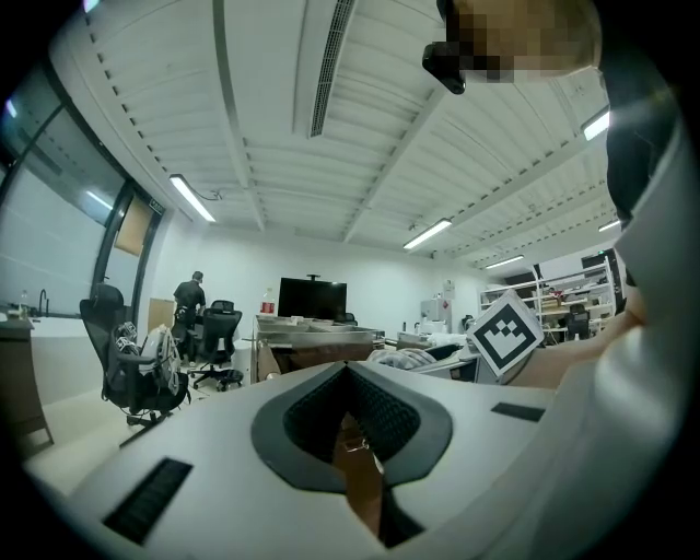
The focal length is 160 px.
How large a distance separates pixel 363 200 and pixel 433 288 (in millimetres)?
3070

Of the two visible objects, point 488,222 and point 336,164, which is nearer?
point 336,164

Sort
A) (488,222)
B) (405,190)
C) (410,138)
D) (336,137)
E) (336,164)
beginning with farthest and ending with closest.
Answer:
(488,222)
(405,190)
(336,164)
(336,137)
(410,138)

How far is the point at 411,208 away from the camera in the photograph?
106.76 inches

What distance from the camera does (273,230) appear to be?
10.942ft

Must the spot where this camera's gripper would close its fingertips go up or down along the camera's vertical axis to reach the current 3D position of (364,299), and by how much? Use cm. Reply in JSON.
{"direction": "down", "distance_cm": 37.8}

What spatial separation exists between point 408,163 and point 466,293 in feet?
14.514

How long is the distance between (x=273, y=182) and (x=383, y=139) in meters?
1.644

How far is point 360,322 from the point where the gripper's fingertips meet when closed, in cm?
349.9

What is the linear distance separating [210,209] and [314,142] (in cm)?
258.0

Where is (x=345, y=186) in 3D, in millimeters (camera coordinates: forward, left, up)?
(2281, 65, 1401)

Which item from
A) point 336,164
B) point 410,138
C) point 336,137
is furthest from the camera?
point 336,164

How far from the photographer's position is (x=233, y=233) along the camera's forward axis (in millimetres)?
3025

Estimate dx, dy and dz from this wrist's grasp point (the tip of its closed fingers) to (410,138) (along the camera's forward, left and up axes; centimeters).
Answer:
(119.3, -60.8, 147.9)

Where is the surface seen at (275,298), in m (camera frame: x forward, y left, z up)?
(3.094, 1.470, -0.364)

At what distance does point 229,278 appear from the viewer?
112.99 inches

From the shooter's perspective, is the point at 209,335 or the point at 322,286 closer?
the point at 209,335

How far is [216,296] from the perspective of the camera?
2.725 metres

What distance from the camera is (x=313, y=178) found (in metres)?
2.123

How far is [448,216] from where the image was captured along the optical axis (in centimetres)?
280.5

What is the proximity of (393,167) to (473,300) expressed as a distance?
4931 mm

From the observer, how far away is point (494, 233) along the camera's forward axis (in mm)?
3140

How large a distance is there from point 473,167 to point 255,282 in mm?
4090

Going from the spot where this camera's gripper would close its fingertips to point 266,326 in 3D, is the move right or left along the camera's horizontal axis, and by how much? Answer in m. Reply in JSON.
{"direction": "left", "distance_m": 0.314}

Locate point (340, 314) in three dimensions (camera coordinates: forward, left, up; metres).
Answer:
(3.122, 0.167, -0.669)

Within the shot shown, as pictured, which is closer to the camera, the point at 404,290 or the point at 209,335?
the point at 209,335

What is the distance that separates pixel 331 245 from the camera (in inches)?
144.70
